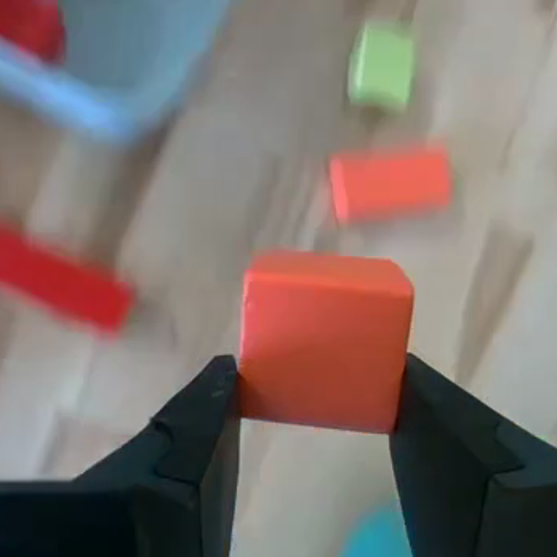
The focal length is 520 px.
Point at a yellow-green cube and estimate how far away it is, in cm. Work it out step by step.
Pixel: (384, 47)
Edges: (353, 60), (411, 70)
Size in the image = sqrt((411 - 353)**2 + (70 - 60)**2) = 59 px
Physical size ~ 3.0 cm
Depth = focal length * physical size / size in the image = 520 * 3.0 / 59 = 26.4 cm
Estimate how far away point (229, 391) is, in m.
0.09
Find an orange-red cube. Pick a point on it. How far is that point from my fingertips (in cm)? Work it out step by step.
Where the fingertips would meet: pixel (314, 383), depth ~ 11.0 cm
Orange-red cube: pixel (328, 301), depth ~ 9.0 cm
Forward = object depth - fingertip depth = 9.0 - 11.0 = -2.0 cm
Right of the fingertips ~ 0.1 cm
Down from the fingertips ~ -1.8 cm
Total distance = sqrt(forward**2 + right**2 + down**2) = sqrt((-2.0)**2 + 0.1**2 + (-1.8)**2) = 2.7 cm
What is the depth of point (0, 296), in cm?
23.7
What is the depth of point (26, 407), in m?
0.24
